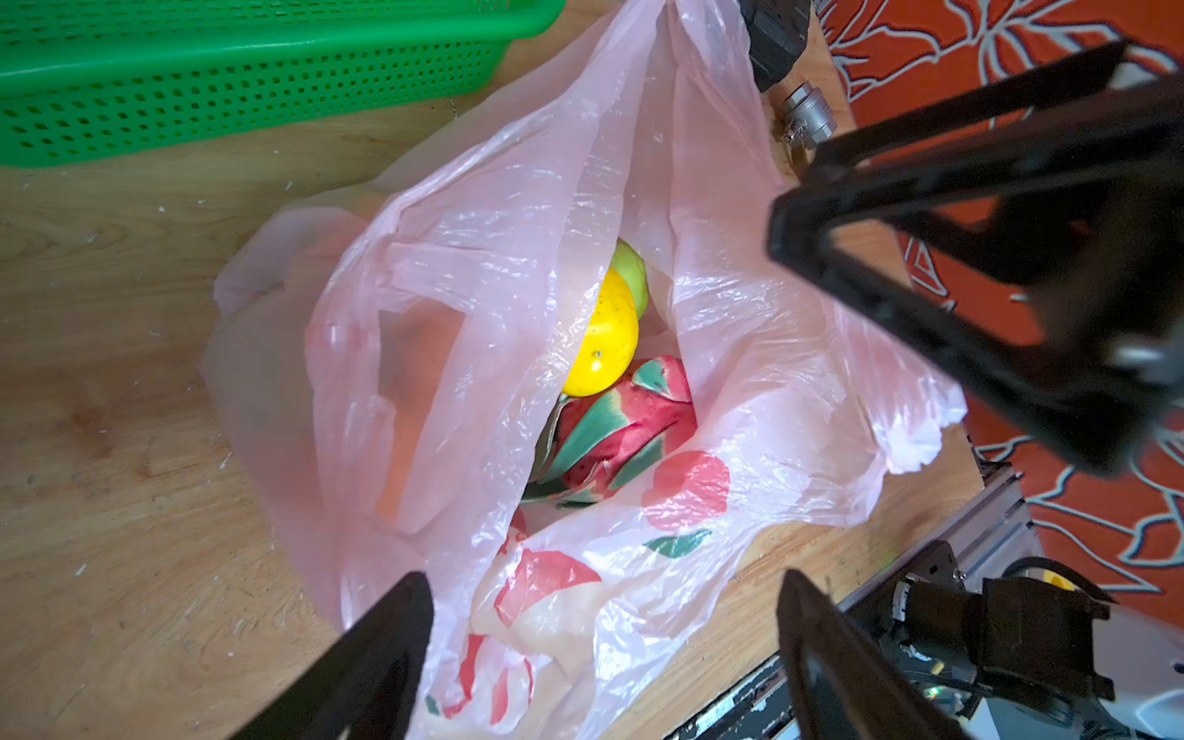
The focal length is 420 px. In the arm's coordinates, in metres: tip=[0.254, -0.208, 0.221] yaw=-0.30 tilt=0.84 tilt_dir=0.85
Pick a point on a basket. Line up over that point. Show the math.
Basket: at (121, 75)
Where the gripper would land: (466, 524)
Offset right in the picture ≈ -0.165 m
Offset up in the picture ≈ 0.175 m
Picture right, in the arm's axes = (cos(yaw), sin(yaw)) = (cos(-0.30), sin(-0.30)) = (0.955, -0.296)
Picture up, in the arm's axes = (-sin(yaw), cos(yaw)) = (0.296, 0.955)
Move = offset right × picture right + offset up × picture up = -0.165 × (0.955, -0.296) + 0.175 × (0.296, 0.955) = (-0.106, 0.216) m
Target = tip + move = (0.254, -0.208) + (-0.106, 0.216) = (0.148, 0.008) m
Length of the move = √((-0.106)² + 0.216²) = 0.241 m
Lined up before moving (within 0.02 m)? 0.241 ≥ 0.02, so no
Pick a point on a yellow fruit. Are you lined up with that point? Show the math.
Yellow fruit: at (610, 340)
Where the gripper would land: (466, 524)
Offset right in the picture ≈ 0.055 m
Offset up in the picture ≈ 0.094 m
Picture right, in the arm's axes = (cos(yaw), sin(yaw)) = (cos(-0.30), sin(-0.30)) = (0.955, -0.296)
Picture up, in the arm's axes = (-sin(yaw), cos(yaw)) = (0.296, 0.955)
Move = offset right × picture right + offset up × picture up = 0.055 × (0.955, -0.296) + 0.094 × (0.296, 0.955) = (0.080, 0.073) m
Target = tip + move = (0.254, -0.208) + (0.080, 0.073) = (0.334, -0.135) m
Length of the move = √(0.080² + 0.073²) = 0.108 m
Lined up (within 0.02 m)? 0.108 ≥ 0.02, so no
